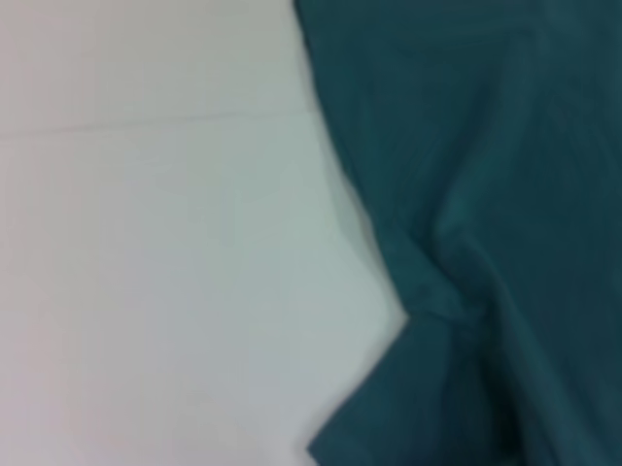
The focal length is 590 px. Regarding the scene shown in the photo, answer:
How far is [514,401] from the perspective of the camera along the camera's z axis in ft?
0.820

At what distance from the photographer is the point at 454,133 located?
13.06 inches

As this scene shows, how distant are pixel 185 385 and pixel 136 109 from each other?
16.6 centimetres

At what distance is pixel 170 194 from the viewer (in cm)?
31.0

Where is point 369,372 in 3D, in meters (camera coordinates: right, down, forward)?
(0.029, 0.061, 0.263)

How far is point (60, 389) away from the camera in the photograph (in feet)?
0.837

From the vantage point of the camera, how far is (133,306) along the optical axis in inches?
10.88

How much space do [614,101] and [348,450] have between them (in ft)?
0.847

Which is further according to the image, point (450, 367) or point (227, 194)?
point (227, 194)

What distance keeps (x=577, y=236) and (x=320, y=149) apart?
5.56 inches

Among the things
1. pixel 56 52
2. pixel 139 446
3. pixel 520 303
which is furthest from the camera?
pixel 56 52

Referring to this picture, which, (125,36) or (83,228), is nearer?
(83,228)

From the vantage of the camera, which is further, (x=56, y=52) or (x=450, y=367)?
(x=56, y=52)

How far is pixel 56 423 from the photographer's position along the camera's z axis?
24.8 cm

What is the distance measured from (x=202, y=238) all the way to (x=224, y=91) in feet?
0.330

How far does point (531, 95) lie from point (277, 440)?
24.3cm

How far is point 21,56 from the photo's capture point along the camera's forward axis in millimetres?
357

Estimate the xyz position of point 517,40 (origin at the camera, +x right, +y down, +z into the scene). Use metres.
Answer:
(0.133, -0.123, 0.373)

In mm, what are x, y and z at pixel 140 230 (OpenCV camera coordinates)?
(-82, -3, 298)

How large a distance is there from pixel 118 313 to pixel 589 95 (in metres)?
0.291

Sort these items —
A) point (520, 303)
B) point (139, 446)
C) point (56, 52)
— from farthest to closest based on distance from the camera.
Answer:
point (56, 52) → point (520, 303) → point (139, 446)

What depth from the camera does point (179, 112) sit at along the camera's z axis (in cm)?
33.9

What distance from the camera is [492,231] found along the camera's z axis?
0.301 meters
